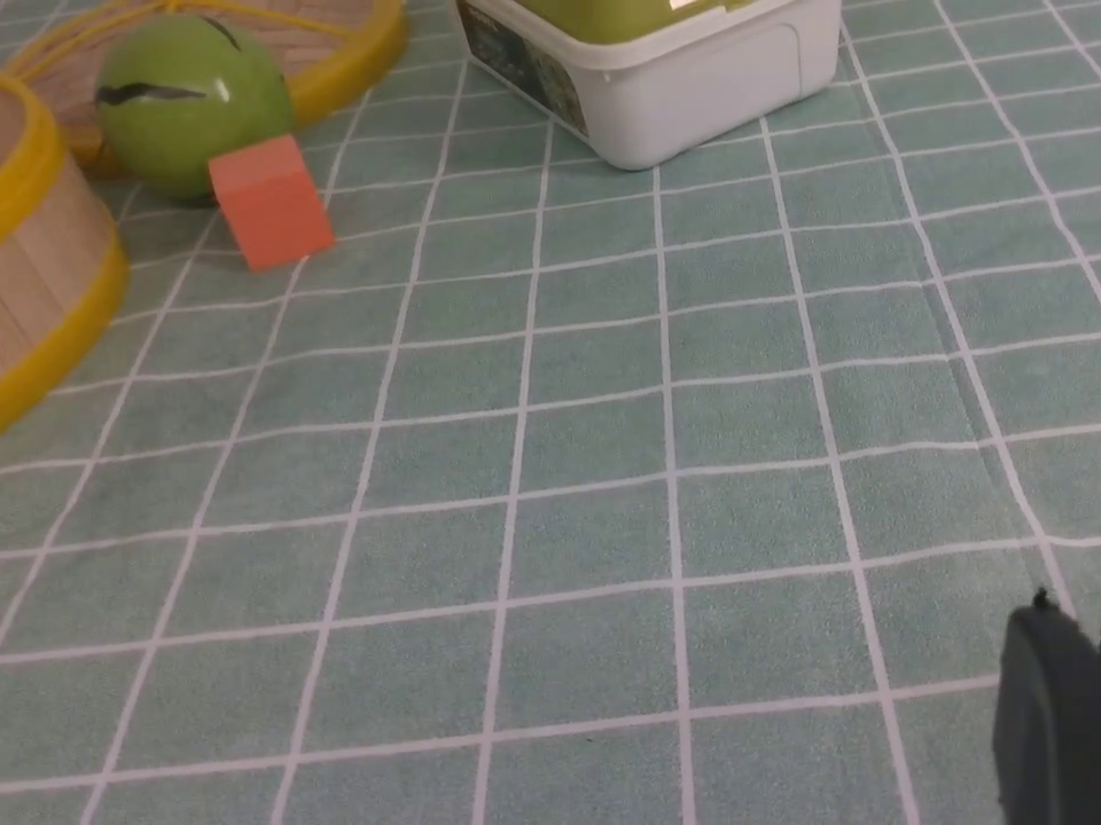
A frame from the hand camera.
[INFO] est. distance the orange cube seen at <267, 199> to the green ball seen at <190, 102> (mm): 59
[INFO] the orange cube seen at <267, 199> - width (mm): 37
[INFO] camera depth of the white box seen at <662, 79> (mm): 416
